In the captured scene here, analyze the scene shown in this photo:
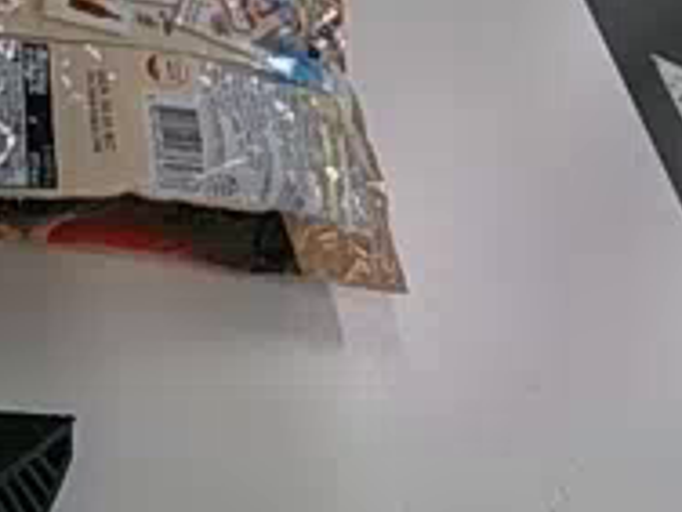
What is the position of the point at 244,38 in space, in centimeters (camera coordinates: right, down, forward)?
(-4.0, -9.2, 32.8)

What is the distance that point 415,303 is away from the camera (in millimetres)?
375

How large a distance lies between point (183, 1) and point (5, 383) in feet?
0.530

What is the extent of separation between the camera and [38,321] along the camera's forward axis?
0.275 m

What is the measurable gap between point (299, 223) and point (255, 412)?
72 millimetres

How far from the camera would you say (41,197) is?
9.56 inches

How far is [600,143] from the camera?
561 millimetres

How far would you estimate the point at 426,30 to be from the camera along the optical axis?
521 millimetres

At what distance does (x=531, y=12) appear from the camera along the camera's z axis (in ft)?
2.050

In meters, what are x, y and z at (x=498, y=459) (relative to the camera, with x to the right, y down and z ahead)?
(0.069, 0.088, 0.351)

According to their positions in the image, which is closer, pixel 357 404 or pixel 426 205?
pixel 357 404

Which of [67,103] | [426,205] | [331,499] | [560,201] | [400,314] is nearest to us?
[67,103]

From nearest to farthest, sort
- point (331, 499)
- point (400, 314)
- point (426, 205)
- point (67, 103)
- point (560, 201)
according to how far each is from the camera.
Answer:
point (67, 103) → point (331, 499) → point (400, 314) → point (426, 205) → point (560, 201)

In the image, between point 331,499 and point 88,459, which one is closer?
point 88,459

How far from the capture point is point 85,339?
0.922 feet

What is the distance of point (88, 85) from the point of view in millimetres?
267

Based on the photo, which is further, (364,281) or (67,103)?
(364,281)

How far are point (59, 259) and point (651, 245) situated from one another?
1.263ft

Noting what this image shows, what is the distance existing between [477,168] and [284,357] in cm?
19.8

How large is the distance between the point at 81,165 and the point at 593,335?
0.967 ft

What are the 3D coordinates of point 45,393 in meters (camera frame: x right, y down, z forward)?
(-0.096, 0.045, 0.264)

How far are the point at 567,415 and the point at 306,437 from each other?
0.489 feet

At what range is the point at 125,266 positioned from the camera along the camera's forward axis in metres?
0.303
